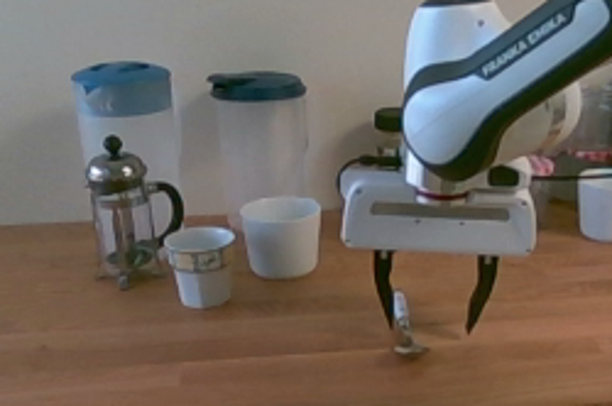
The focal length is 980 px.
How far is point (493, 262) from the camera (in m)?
1.02
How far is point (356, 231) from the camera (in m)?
1.01
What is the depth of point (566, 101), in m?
0.86
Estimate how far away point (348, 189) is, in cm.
98.8
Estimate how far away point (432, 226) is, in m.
1.00
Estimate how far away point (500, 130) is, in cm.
78.5
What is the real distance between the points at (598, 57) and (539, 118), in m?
0.13
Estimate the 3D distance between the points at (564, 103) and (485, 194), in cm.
14.0
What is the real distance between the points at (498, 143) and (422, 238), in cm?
21.9
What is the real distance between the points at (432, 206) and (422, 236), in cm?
3.3
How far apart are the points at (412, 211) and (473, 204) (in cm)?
6.2
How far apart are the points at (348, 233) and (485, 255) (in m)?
0.14
